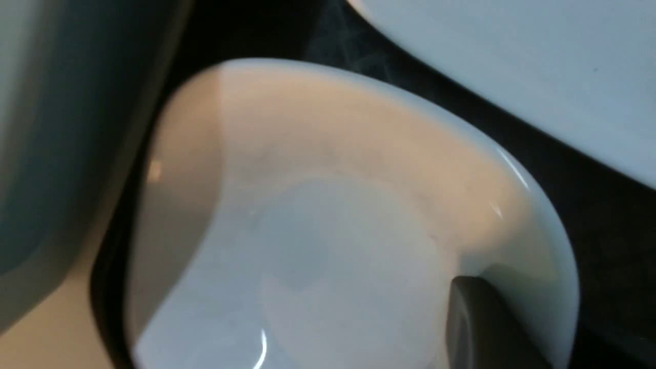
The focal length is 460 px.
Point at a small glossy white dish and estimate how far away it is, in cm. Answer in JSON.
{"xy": [331, 198], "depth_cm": 13.0}
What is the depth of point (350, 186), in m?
0.128
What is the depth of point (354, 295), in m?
0.136
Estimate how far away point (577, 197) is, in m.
0.123
